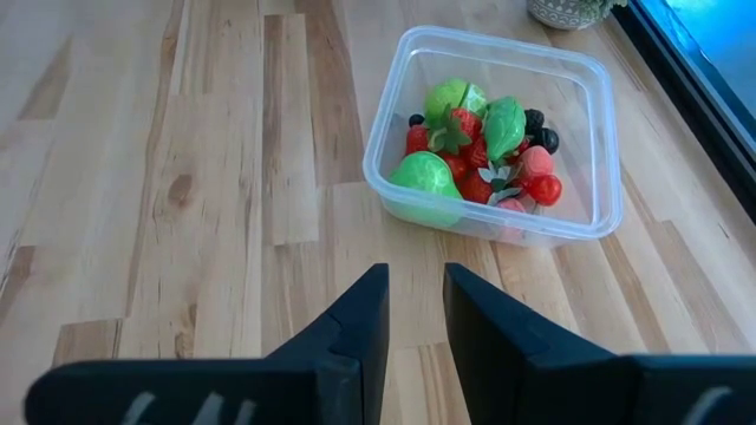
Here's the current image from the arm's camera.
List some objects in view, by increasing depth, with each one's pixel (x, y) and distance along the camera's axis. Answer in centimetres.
1. green wrapped candy: [424, 170], 27.8 cm
2. green wrapped candy: [504, 121], 29.2 cm
3. red strawberry: [475, 154], 29.7 cm
4. red strawberry: [470, 125], 29.7 cm
5. red strawberry: [474, 188], 30.0 cm
6. red strawberry: [458, 167], 30.3 cm
7. pink gummy candy: [535, 161], 30.8 cm
8. green wrapped candy: [456, 92], 31.5 cm
9. red strawberry: [417, 136], 31.7 cm
10. blackberry: [547, 138], 32.5 cm
11. blackberry: [534, 118], 33.1 cm
12. clear plastic container: [573, 90], 35.8 cm
13. black-framed screen: [718, 117], 37.4 cm

